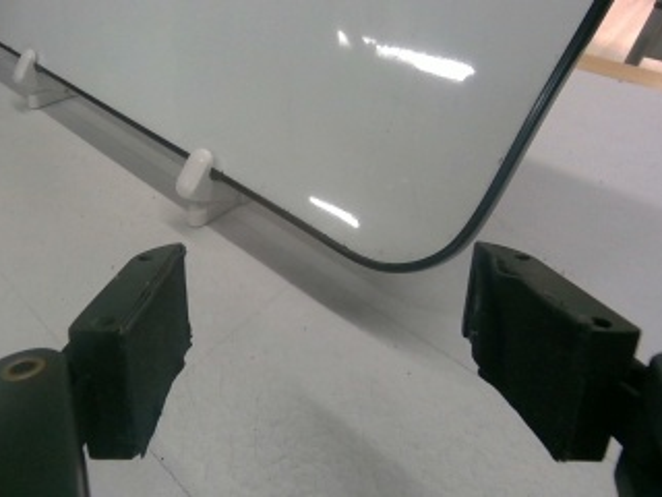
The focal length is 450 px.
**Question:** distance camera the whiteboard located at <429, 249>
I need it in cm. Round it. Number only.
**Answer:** 15

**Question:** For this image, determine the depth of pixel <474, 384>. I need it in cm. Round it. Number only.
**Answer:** 16

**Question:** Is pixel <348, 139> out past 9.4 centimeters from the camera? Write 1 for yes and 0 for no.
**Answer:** 1

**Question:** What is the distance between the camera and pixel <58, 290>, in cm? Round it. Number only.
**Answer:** 17

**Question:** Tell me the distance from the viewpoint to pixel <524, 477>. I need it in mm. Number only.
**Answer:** 141

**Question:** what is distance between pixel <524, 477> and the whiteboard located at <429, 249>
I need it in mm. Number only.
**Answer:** 74

